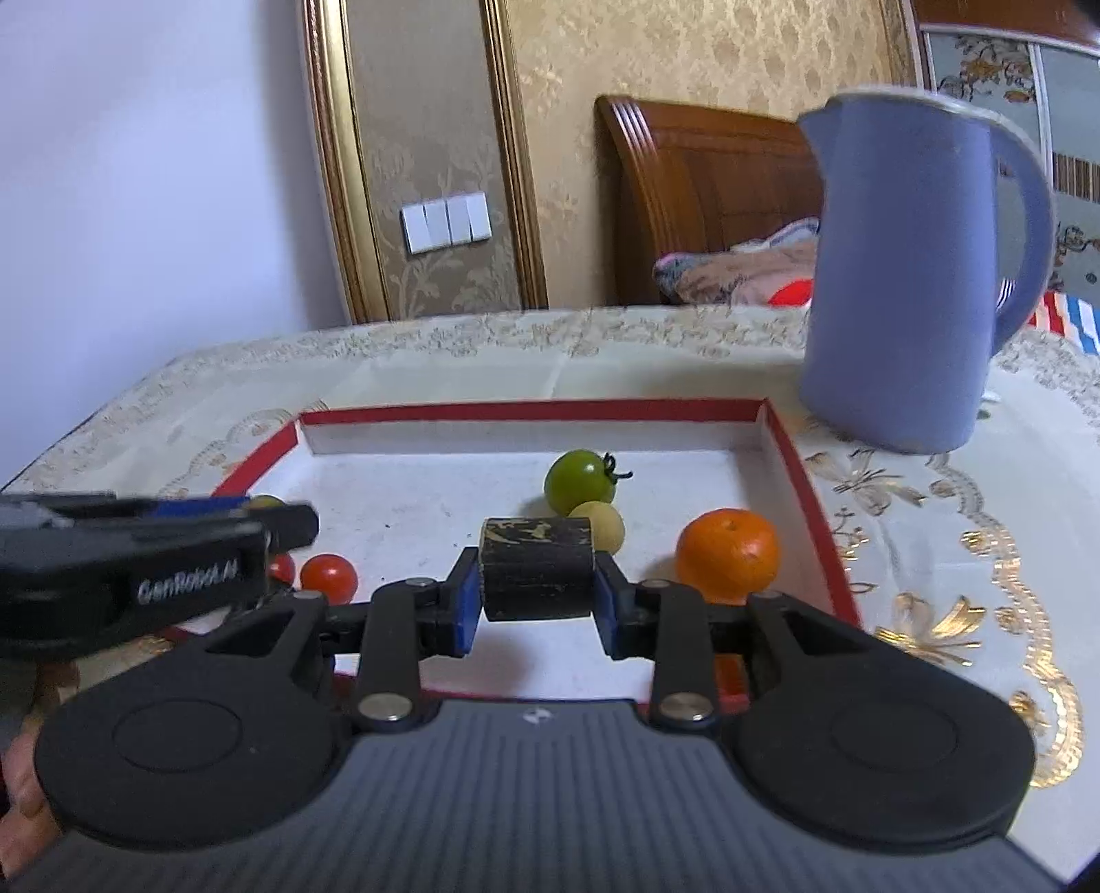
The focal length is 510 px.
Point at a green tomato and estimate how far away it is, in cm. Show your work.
Location: (578, 479)
Edge pixels: (544, 490), (615, 469)
Apparent size = √((615 - 544)² + (490 - 469)²) = 74 px
Actual size ≈ 3.8 cm
Depth = focal length · actual size / apparent size = 510 · 3.8 / 74 = 26.2 cm
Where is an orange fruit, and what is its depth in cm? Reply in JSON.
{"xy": [727, 553], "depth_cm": 19.1}
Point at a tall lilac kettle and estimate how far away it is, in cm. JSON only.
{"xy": [907, 321], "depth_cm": 25.1}
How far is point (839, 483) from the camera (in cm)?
26.2
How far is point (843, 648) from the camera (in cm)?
6.7
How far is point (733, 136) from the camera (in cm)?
118.2
